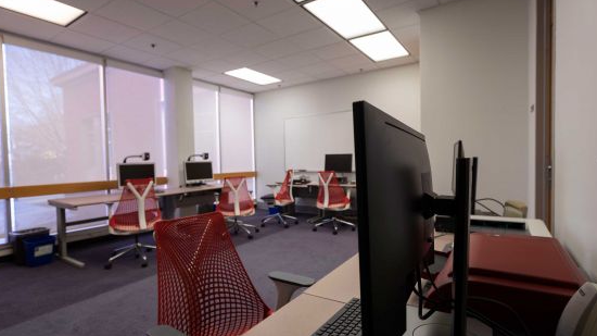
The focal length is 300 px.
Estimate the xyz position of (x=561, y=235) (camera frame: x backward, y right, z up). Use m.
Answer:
(-1.64, 1.35, -0.35)

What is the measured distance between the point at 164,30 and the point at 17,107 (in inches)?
85.9

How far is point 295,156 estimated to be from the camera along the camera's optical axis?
6964 mm

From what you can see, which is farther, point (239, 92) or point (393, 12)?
point (239, 92)

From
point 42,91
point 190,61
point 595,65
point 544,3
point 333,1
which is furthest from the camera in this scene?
point 190,61

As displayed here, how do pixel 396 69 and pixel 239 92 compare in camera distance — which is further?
pixel 239 92

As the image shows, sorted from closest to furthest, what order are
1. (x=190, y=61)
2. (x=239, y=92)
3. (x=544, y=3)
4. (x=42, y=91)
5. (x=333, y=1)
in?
(x=544, y=3) → (x=333, y=1) → (x=42, y=91) → (x=190, y=61) → (x=239, y=92)

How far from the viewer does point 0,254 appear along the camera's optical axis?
3.57 metres

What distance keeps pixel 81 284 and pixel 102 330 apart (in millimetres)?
1135

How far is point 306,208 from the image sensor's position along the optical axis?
691 centimetres

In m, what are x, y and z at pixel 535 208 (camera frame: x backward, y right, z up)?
(-2.57, 1.92, -0.33)

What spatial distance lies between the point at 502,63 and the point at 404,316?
3.47 metres

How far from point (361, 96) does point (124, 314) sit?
5.20 meters

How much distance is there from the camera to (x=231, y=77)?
239 inches

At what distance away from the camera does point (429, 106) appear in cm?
352

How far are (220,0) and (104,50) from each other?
7.94 feet

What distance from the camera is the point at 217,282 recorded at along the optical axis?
1.35 meters

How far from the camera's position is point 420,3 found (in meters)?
3.39

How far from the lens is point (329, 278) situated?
1.23 meters

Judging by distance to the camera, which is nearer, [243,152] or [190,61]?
[190,61]

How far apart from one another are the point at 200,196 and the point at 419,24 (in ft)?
13.7

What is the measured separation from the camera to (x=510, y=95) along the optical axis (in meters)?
3.13

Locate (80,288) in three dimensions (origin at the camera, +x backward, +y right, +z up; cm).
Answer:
(-288, -217, -120)
